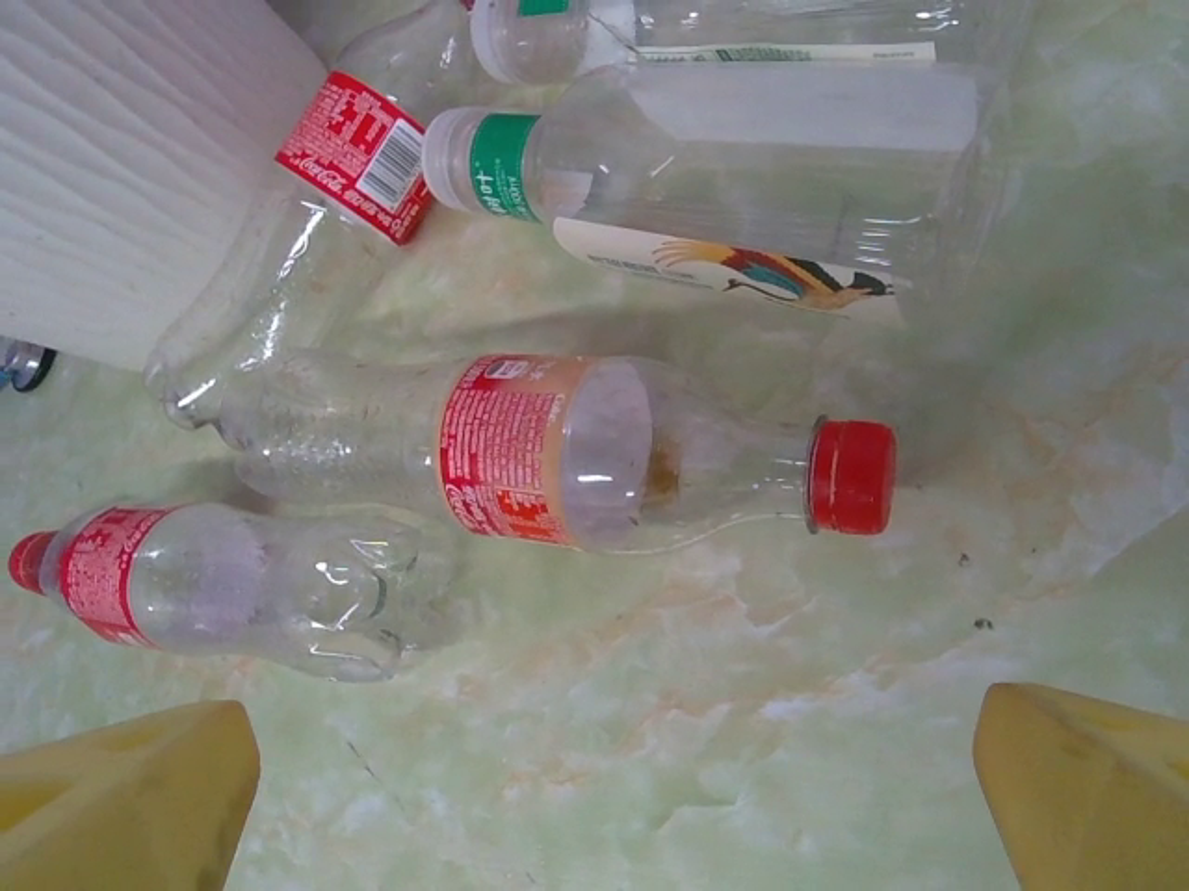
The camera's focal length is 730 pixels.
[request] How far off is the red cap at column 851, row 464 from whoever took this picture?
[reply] 18.1 cm
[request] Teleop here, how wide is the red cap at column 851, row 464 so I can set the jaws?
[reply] 2.1 cm
